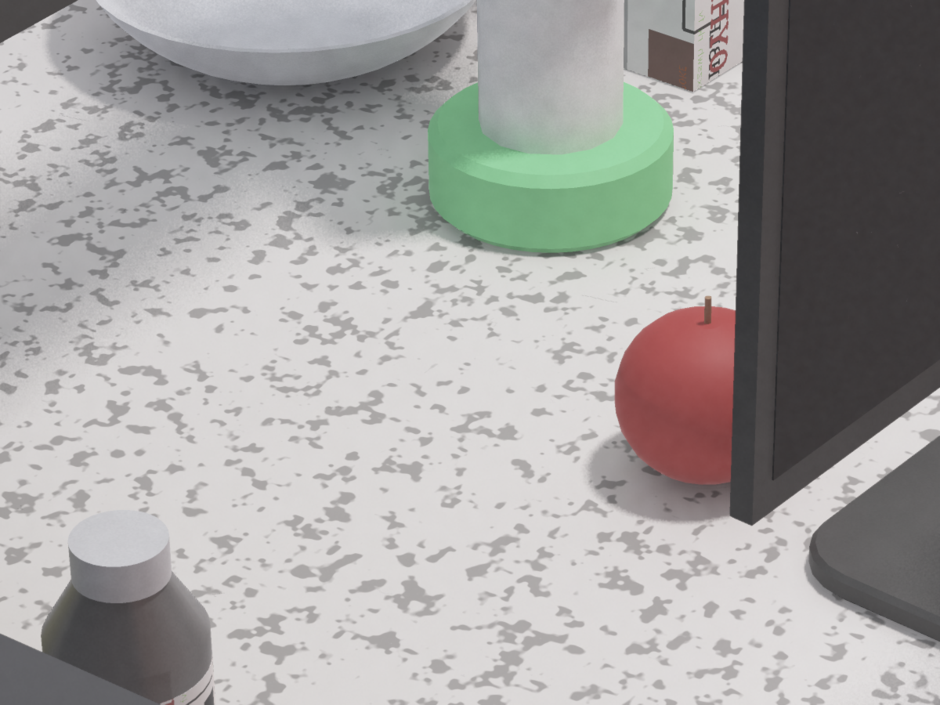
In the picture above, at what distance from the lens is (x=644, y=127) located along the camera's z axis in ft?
4.74

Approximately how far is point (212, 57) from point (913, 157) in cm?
53.9

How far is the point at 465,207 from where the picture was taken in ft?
4.70

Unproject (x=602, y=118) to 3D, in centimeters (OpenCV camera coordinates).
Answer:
(5.2, -9.2, 142.9)

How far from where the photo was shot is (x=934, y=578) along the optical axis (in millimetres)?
1218

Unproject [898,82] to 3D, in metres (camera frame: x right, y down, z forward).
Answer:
(0.119, -0.075, 1.008)

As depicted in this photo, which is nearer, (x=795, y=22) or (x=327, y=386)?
(x=795, y=22)

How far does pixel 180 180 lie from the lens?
1486 mm

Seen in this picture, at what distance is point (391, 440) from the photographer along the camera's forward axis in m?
1.31

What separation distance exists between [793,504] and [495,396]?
0.13 metres

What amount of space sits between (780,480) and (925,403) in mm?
311

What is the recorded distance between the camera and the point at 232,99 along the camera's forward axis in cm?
154.8

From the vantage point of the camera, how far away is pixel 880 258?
103.3 centimetres

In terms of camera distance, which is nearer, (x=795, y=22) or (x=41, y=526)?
(x=795, y=22)

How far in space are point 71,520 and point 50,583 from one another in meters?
0.04

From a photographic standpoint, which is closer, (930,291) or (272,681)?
(930,291)

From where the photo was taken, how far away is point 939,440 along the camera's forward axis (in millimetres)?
1291
